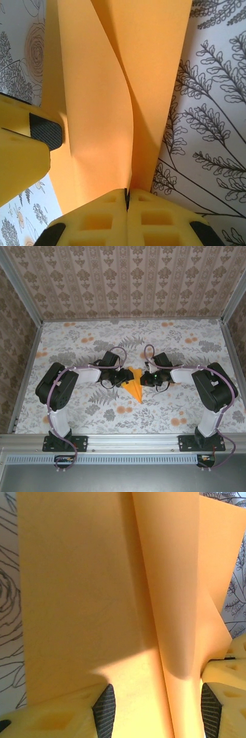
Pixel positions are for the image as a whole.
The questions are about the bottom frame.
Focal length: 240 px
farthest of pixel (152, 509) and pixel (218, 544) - Pixel (218, 544)
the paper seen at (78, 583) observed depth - 0.073m
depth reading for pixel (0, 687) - 0.070m
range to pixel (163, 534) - 0.074m
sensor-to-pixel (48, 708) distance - 0.074m
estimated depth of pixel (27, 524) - 0.060m
